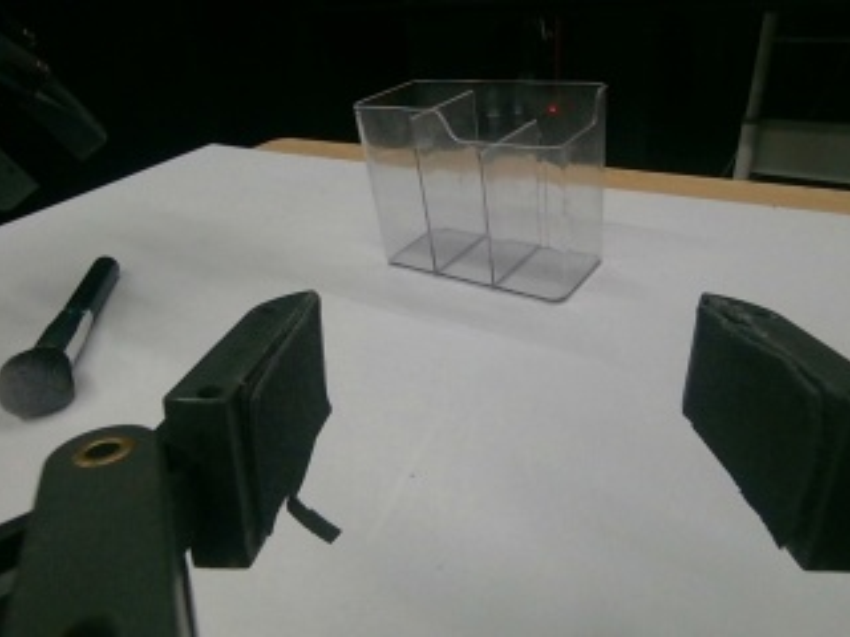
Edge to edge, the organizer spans 132mm.
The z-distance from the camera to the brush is 302mm.
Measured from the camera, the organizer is 295mm away.
